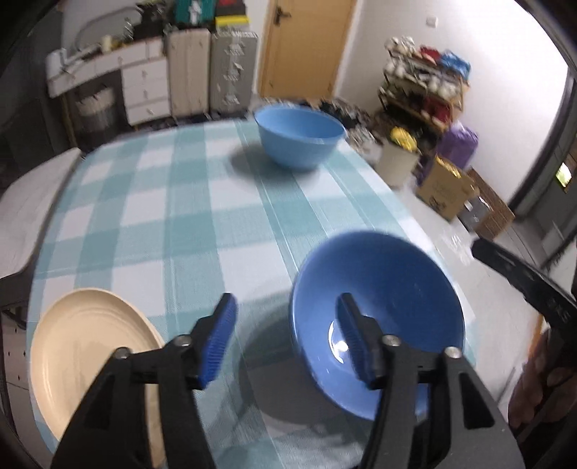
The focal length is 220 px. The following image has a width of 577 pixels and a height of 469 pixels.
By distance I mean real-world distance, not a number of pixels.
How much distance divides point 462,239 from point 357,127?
3.622ft

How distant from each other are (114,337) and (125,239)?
144 mm

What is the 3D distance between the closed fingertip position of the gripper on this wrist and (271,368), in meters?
0.113

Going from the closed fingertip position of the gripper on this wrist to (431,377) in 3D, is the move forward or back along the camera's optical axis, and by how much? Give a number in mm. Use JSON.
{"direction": "back", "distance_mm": 71}

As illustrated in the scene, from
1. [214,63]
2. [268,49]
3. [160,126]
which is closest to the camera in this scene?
[214,63]

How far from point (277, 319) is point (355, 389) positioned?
0.367 ft

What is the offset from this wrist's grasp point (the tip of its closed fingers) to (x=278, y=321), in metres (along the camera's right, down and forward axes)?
(-0.009, 0.053, 0.097)

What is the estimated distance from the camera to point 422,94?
3.829 ft

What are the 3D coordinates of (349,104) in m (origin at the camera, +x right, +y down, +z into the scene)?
(0.708, -1.543, 2.108)

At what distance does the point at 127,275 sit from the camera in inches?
8.80

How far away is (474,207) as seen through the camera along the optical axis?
1099mm

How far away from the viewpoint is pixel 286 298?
0.246 meters

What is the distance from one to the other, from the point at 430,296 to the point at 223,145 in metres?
0.456

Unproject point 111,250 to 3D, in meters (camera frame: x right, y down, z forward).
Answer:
(-0.244, 0.015, 0.238)

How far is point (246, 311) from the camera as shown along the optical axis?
0.229 m

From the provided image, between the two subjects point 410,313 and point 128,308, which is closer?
point 128,308

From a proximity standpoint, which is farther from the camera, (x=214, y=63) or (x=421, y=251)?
(x=214, y=63)

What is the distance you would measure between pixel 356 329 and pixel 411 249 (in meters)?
0.154

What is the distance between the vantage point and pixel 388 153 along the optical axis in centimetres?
111.0

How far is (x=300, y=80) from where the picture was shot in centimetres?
193.9

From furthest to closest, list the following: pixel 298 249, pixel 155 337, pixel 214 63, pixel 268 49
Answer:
pixel 268 49 > pixel 214 63 > pixel 298 249 > pixel 155 337

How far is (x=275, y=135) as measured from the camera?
313 mm

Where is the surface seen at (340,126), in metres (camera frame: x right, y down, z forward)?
(0.103, -0.219, 0.380)

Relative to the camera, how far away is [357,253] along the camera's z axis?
0.686 ft

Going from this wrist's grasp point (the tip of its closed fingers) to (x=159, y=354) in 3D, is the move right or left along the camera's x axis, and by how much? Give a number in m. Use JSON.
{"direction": "left", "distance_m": 0.049}

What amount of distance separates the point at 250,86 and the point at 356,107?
3.605 feet

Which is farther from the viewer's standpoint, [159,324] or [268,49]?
[268,49]
